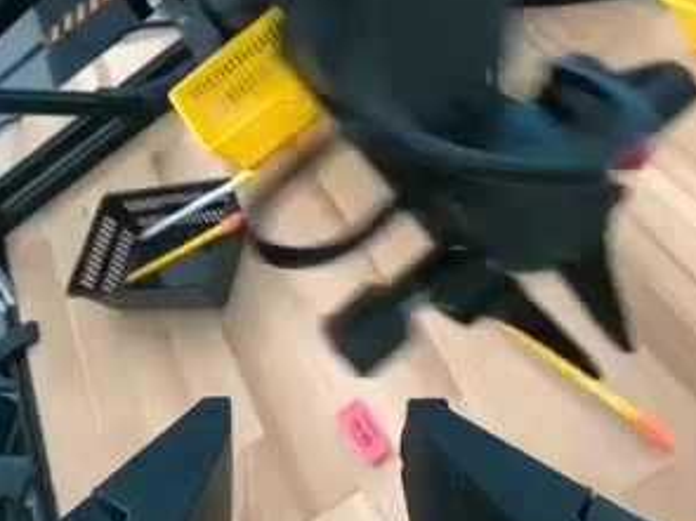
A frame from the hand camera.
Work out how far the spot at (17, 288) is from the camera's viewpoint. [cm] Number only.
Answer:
78.4
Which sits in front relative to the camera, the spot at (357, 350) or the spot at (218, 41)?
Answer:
spot at (357, 350)
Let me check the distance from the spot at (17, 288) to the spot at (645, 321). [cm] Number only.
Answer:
60.5
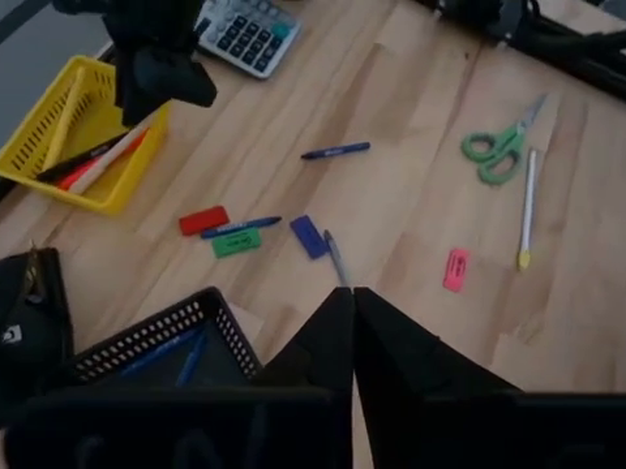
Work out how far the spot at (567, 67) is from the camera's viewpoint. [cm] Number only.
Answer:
63.1
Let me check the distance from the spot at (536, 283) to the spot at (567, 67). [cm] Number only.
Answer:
36.6
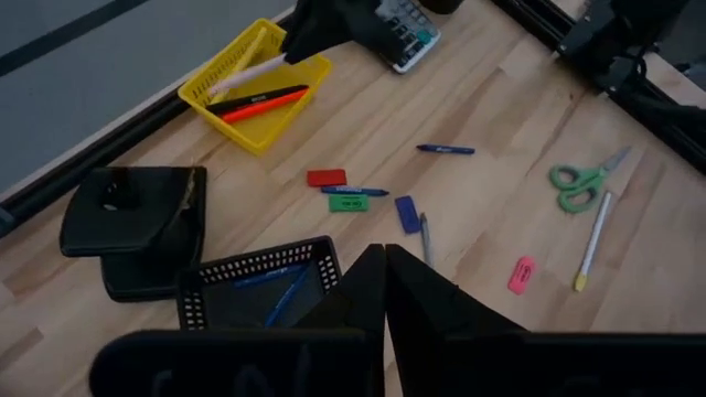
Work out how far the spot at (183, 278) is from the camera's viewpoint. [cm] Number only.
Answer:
33.4
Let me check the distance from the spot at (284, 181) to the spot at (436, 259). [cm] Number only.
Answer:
21.4
